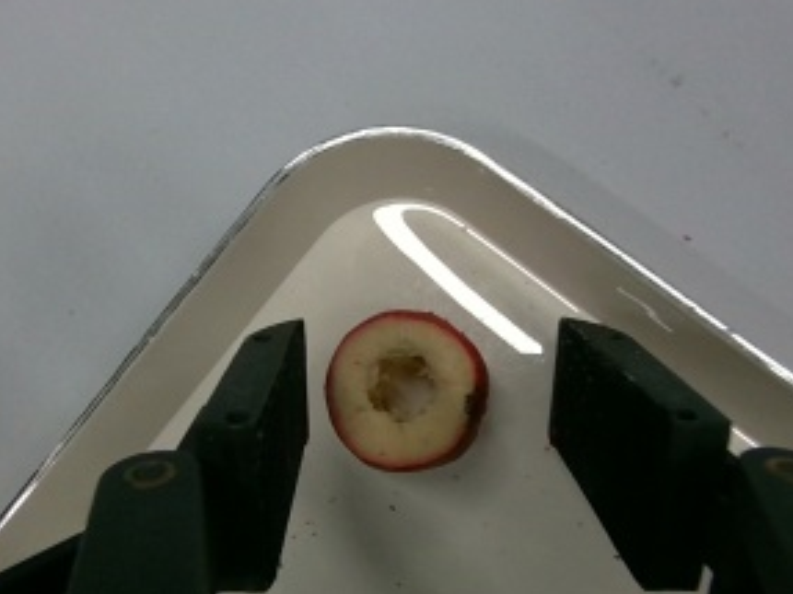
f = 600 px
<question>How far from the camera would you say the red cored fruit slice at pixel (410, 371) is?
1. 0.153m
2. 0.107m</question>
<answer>2. 0.107m</answer>
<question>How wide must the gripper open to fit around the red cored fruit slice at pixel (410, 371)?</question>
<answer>0.028m.</answer>
